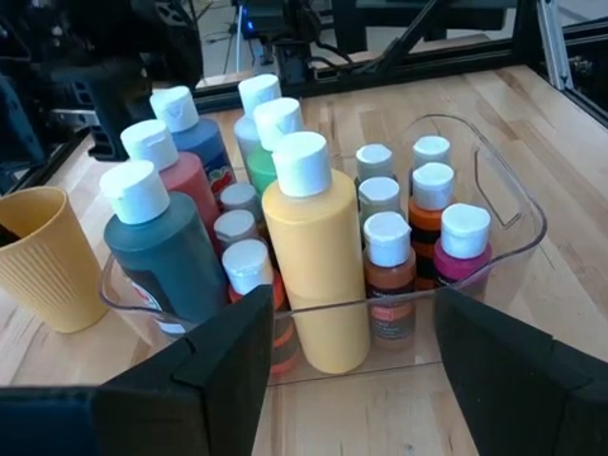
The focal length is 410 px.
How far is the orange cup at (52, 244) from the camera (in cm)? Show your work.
Physical span ≈ 7.6 cm
Opposite edges: (13, 296), (75, 216)
Span in pixels = √((75 − 13)² + (296 − 216)²) = 101 px
Depth = focal length × physical span / span in pixels = 410 × 7.6 / 101 = 30.9 cm
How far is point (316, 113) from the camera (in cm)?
61.8
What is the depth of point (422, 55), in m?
0.69
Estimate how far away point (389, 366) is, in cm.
28.1
